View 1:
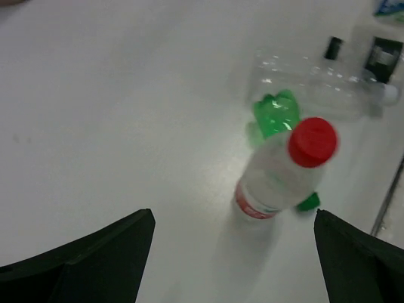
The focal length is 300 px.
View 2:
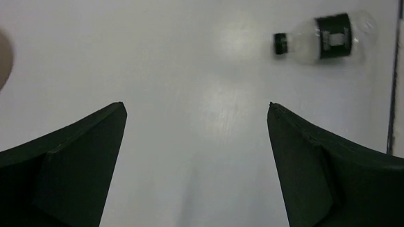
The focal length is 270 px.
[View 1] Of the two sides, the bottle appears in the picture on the right.
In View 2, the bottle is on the right.
